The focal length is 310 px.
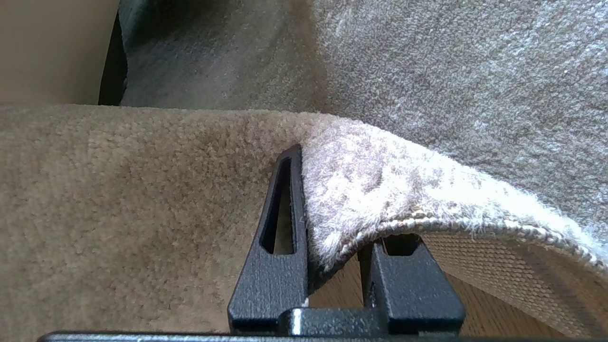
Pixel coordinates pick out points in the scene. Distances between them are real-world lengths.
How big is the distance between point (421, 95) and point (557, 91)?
0.289 ft

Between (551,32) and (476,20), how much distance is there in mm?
46

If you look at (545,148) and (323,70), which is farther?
(323,70)

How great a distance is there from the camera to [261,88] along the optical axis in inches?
15.49

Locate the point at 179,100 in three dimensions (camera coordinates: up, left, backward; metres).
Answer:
(0.131, 0.230, -0.550)

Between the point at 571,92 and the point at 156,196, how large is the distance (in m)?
0.252

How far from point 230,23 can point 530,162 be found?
1.233 feet

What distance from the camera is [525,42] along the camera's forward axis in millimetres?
197

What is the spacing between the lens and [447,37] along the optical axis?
0.228 metres

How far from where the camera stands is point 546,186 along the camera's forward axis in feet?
0.672

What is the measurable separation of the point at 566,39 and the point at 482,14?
0.174 ft

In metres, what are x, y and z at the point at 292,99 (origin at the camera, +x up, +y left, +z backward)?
(0.085, 0.016, -0.357)

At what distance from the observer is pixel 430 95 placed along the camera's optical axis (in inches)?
9.61

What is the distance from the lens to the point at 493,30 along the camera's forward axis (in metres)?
0.208

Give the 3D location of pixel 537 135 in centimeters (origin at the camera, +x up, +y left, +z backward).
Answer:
(2.6, -15.5, -20.3)

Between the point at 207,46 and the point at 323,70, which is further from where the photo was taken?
the point at 207,46

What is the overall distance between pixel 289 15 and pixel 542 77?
245 millimetres

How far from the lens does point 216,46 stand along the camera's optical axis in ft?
1.437

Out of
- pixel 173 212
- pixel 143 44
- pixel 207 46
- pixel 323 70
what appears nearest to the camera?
pixel 173 212

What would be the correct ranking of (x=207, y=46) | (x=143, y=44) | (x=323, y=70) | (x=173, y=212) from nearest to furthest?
(x=173, y=212) < (x=323, y=70) < (x=207, y=46) < (x=143, y=44)

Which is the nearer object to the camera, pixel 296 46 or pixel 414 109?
pixel 414 109

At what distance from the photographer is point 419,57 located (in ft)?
0.803

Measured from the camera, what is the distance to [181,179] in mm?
159
